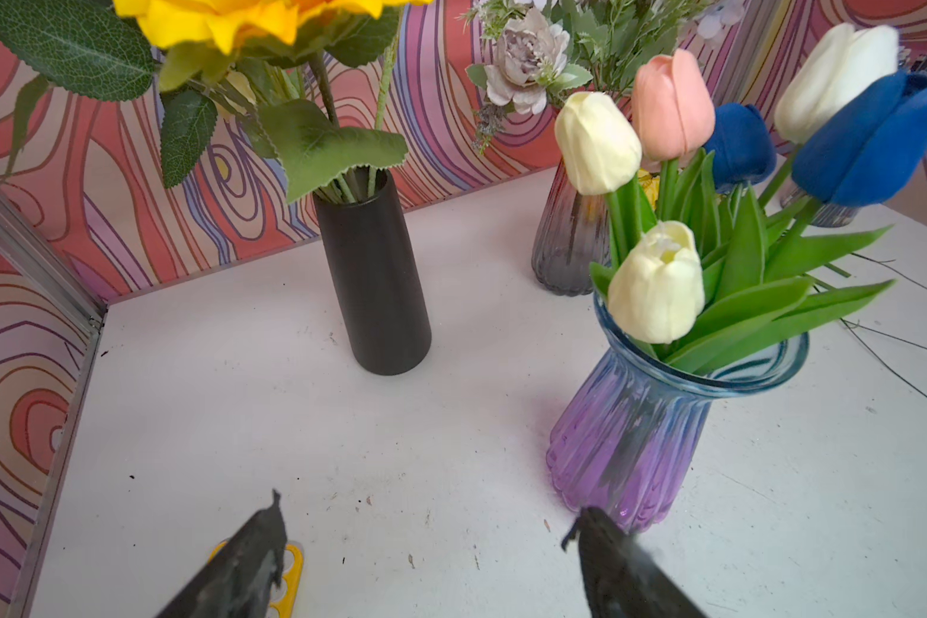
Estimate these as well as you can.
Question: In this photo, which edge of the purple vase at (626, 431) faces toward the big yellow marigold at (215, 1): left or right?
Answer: left

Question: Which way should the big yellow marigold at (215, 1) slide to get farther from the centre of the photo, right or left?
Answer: left

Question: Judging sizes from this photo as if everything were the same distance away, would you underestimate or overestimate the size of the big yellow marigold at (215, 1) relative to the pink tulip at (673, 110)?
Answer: overestimate

